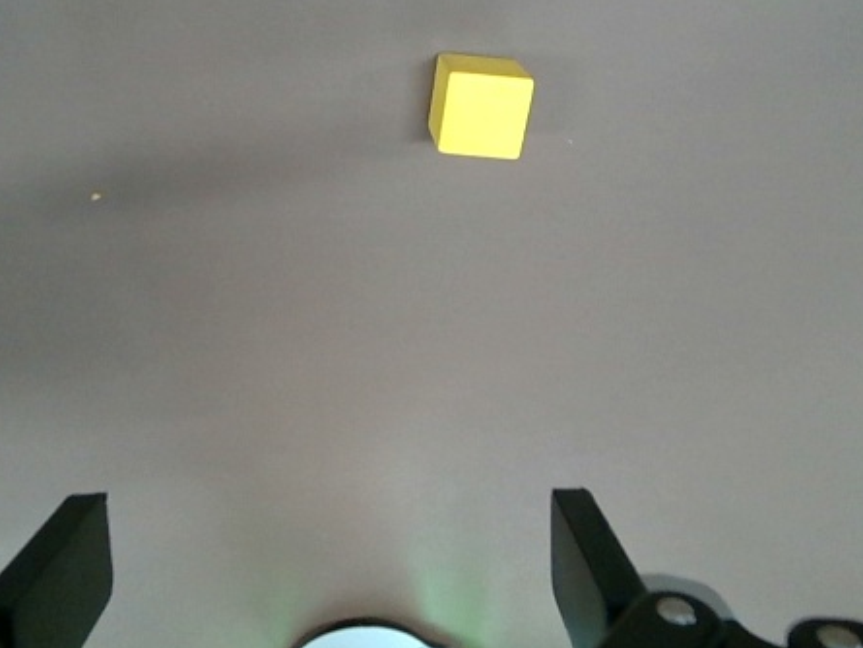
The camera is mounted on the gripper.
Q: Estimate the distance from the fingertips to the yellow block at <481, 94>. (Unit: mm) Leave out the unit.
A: 314
